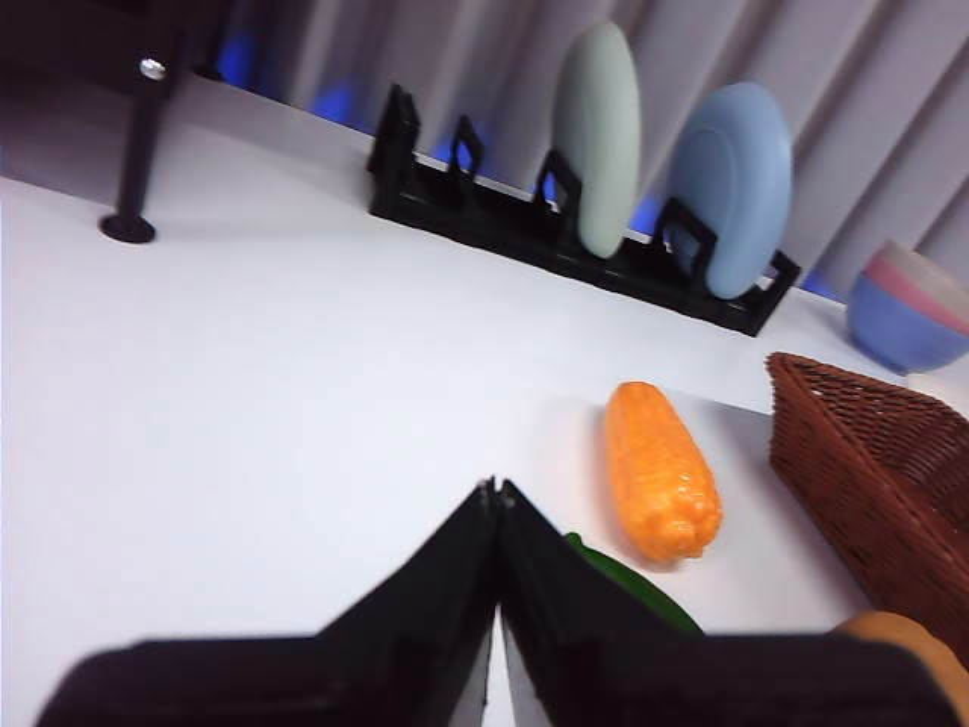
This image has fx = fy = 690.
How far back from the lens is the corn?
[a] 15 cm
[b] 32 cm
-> [b]
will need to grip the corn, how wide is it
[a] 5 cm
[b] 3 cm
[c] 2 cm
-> [a]
